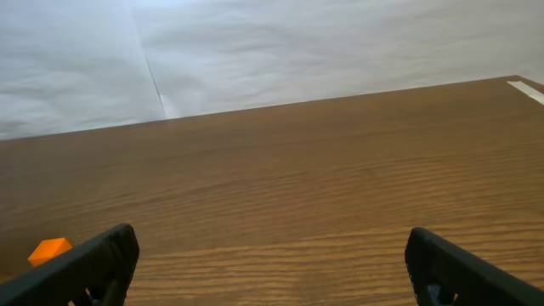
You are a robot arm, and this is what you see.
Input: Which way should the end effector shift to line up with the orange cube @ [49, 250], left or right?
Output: left
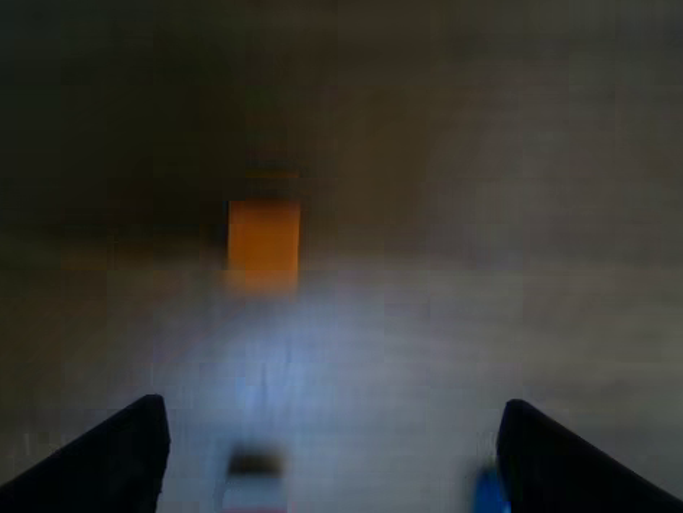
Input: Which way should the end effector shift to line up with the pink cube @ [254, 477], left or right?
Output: left
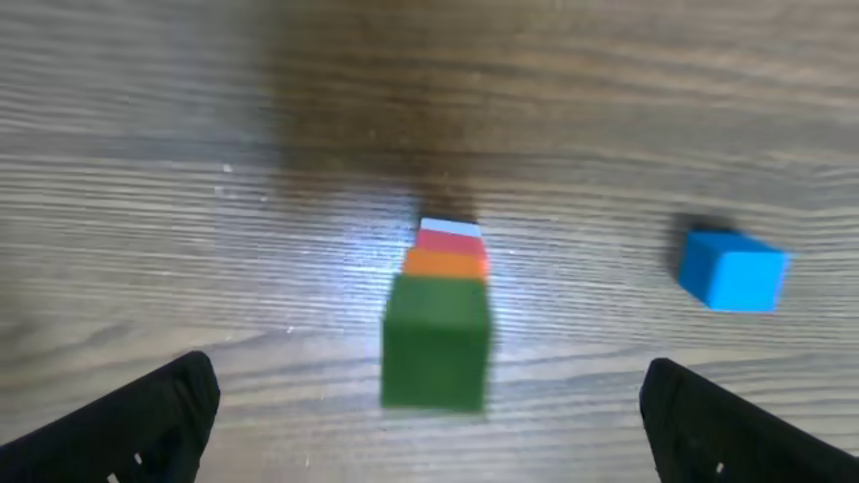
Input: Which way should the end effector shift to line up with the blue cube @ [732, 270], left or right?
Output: right
